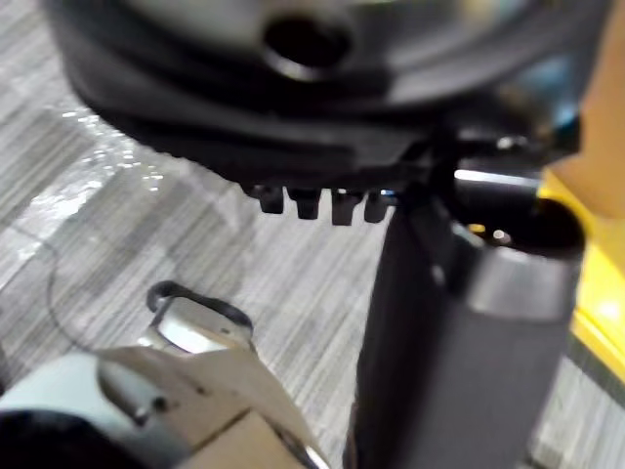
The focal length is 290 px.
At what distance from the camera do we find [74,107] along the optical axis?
52.2 centimetres

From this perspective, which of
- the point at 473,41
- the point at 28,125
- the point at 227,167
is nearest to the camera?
the point at 473,41

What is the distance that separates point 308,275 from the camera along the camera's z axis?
0.63 metres

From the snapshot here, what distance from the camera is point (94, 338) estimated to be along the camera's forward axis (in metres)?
0.53

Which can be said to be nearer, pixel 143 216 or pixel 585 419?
pixel 143 216

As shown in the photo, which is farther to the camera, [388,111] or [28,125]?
[28,125]

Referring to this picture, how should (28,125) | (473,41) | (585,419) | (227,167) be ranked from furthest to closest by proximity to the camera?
(585,419) → (28,125) → (227,167) → (473,41)

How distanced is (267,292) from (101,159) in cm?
39.1

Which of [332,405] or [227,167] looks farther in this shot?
[332,405]

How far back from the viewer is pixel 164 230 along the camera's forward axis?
21.93 inches

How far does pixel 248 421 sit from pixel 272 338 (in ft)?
1.83

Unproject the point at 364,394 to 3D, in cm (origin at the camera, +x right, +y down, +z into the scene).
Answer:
(1.0, 3.6, 7.3)

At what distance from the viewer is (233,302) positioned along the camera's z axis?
0.59 metres

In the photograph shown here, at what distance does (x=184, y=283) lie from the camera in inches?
22.30

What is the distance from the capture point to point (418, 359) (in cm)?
5.7

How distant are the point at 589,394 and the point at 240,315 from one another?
1.11 metres

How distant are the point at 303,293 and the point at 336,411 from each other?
0.28 metres

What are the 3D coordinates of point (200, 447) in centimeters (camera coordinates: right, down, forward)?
(-2.5, 3.9, 5.8)

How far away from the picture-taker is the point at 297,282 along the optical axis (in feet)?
2.05

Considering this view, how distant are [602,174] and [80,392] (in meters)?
0.81

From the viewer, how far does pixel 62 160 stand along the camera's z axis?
1.689 ft

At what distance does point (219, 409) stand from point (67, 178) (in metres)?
0.64

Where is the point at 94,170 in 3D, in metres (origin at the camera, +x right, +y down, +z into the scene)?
(-0.420, -0.145, 0.527)
